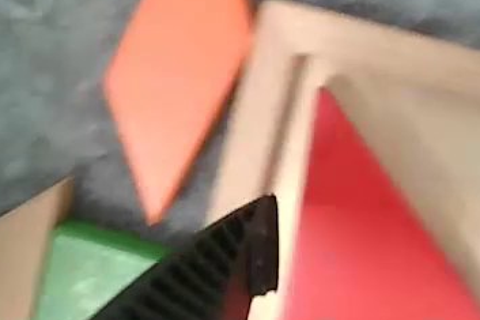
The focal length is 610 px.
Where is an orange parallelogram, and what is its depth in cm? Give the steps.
Pixel: (180, 55)
Edges: (128, 26), (237, 78)
Span in the image = sqrt((237 - 128)^2 + (78 - 26)^2) = 121 px
Real span ≈ 2.7 cm
Distance from the camera = focal length * real span / span in the image = 610 * 2.7 / 121 = 13.6 cm
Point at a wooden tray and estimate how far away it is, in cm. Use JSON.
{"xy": [423, 61], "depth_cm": 13.0}
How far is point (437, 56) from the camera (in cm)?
12.9
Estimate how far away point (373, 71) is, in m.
0.136
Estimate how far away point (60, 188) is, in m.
0.144
